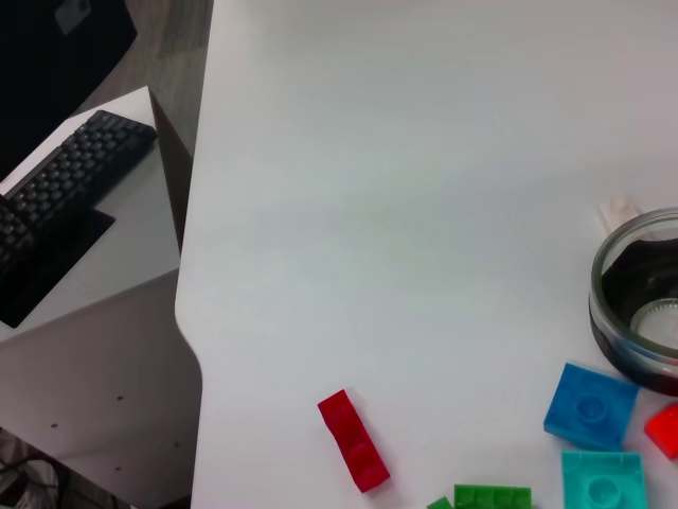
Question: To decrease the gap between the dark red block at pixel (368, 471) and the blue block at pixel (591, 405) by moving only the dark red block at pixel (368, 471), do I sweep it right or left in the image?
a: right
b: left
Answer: a

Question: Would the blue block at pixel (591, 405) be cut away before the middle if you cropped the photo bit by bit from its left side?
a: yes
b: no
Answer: b

